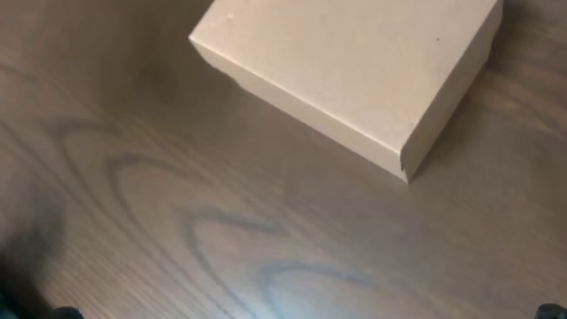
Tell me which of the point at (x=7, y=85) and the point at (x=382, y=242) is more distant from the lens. the point at (x=7, y=85)
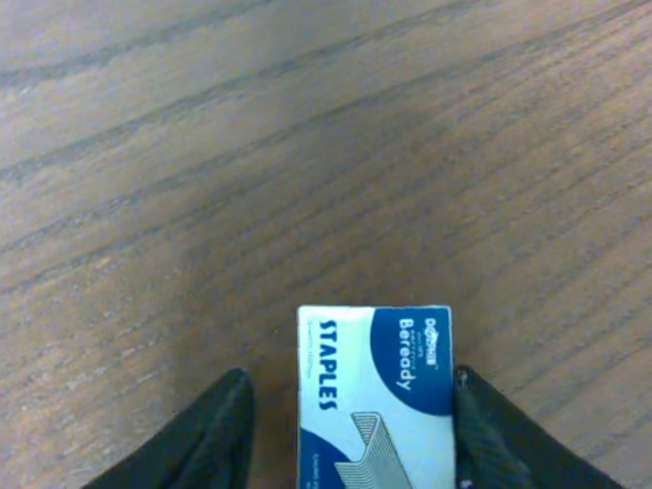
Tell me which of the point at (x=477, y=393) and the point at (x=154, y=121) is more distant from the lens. the point at (x=154, y=121)
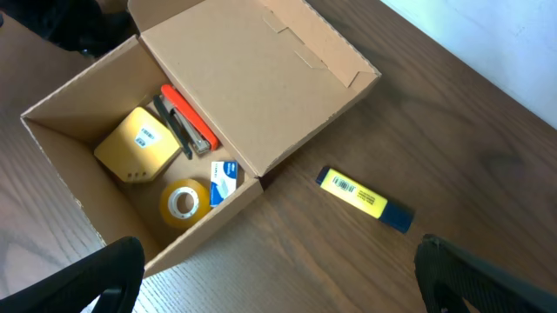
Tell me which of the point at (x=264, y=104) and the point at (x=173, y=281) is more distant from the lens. the point at (x=173, y=281)
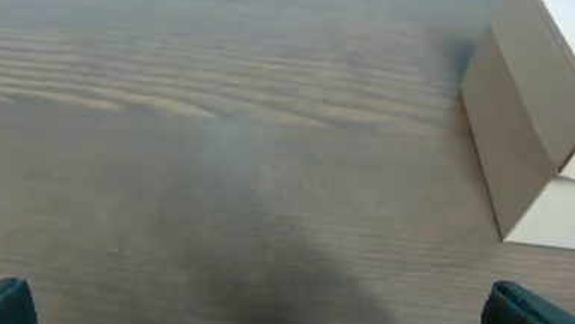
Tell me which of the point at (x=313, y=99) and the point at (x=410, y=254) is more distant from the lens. the point at (x=313, y=99)
